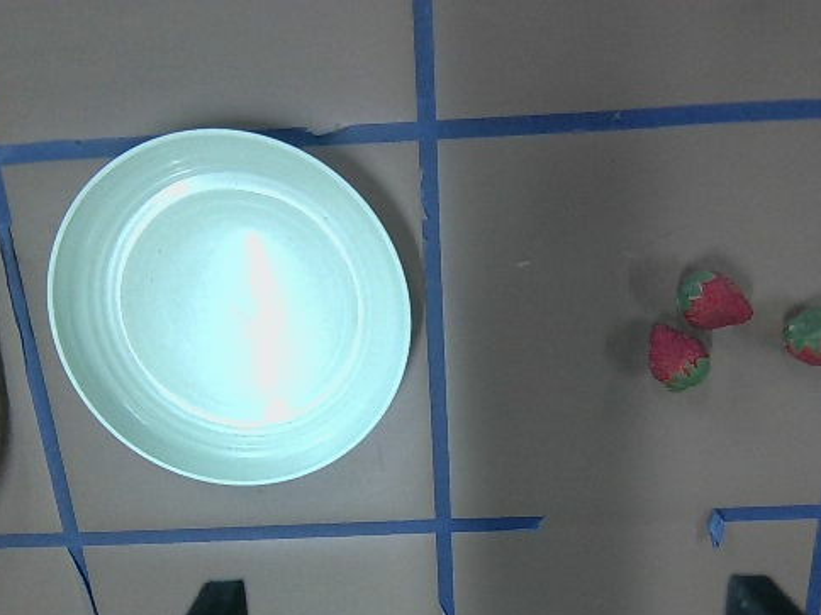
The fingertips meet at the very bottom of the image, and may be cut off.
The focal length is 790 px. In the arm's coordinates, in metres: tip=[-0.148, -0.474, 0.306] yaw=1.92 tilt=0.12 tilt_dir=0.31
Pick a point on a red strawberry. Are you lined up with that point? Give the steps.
Red strawberry: pixel (679, 363)
Spot straight below the gripper: (461, 298)
Offset right in the image ≈ 0.118 m
Offset up in the image ≈ -0.032 m
Image right, in the arm's axes = (cos(yaw), sin(yaw)) = (cos(1.92), sin(1.92)) = (-0.342, 0.940)
Image up, in the arm's axes = (-sin(yaw), cos(yaw)) = (-0.940, -0.342)
Move = offset right × image right + offset up × image up = 0.118 × (-0.342, 0.940) + (-0.032) × (-0.940, -0.342) = (-0.010, 0.122) m
Target = tip + move = (-0.148, -0.474) + (-0.010, 0.122) = (-0.158, -0.352) m
Length of the move = √((-0.010)² + 0.122²) = 0.122 m
Lined up (within 0.02 m)? 0.122 ≥ 0.02, so no
